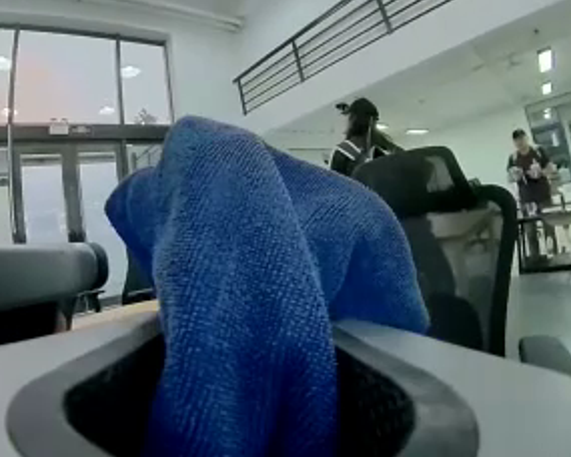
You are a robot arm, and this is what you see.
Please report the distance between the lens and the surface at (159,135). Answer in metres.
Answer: Approx. 4.493 m
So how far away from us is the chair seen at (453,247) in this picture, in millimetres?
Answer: Approx. 769 mm
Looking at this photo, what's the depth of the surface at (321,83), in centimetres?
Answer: Approx. 392.3 cm
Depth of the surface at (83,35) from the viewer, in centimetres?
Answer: Approx. 354.8 cm
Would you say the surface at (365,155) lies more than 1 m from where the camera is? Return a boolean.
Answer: True
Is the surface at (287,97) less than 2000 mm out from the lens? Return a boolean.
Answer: False
